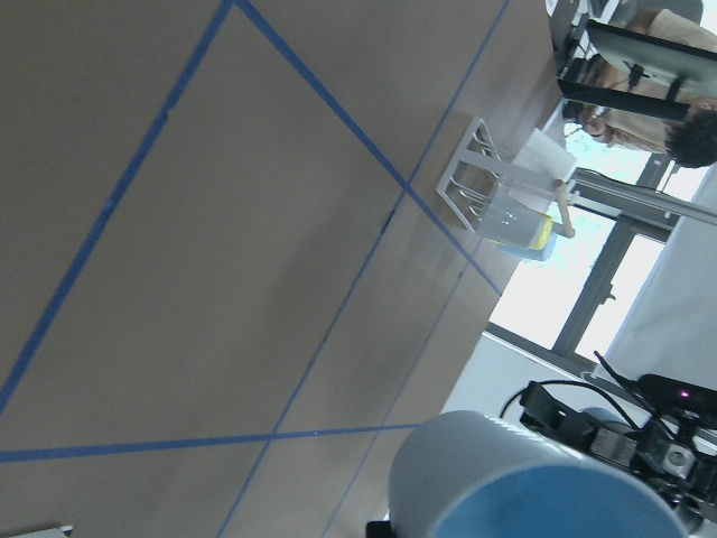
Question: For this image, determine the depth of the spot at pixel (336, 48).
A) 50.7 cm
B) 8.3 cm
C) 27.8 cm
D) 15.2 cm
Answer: A) 50.7 cm

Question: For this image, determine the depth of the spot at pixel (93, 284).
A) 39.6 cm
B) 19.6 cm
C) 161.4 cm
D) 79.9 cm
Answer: A) 39.6 cm

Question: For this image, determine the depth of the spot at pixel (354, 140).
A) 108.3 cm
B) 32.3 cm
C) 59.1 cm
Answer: C) 59.1 cm

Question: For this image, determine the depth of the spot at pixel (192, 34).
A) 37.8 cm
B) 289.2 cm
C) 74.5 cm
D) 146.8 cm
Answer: A) 37.8 cm

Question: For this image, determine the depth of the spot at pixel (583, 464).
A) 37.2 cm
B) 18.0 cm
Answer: B) 18.0 cm

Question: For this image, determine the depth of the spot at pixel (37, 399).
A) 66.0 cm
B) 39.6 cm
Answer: B) 39.6 cm

